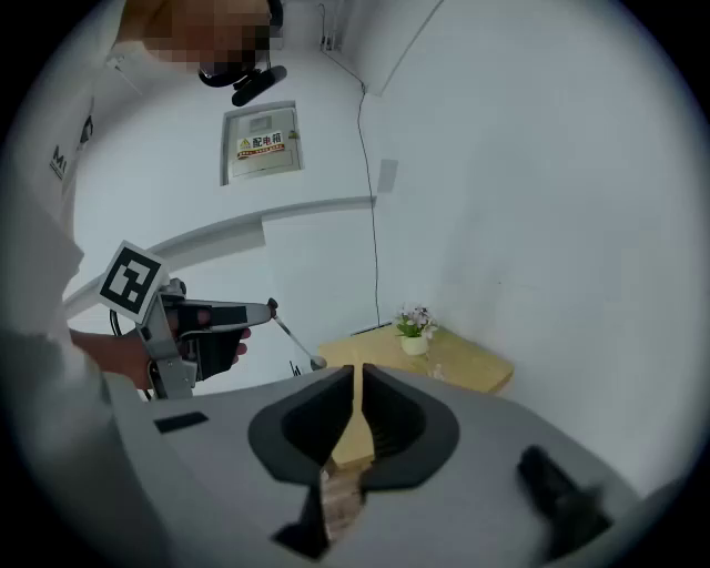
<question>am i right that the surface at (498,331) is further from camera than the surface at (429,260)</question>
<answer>No.</answer>
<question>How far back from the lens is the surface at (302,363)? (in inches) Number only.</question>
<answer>40.0</answer>
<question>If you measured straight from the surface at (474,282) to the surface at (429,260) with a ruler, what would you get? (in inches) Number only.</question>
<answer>10.1</answer>
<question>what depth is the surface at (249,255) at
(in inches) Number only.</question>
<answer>34.6</answer>
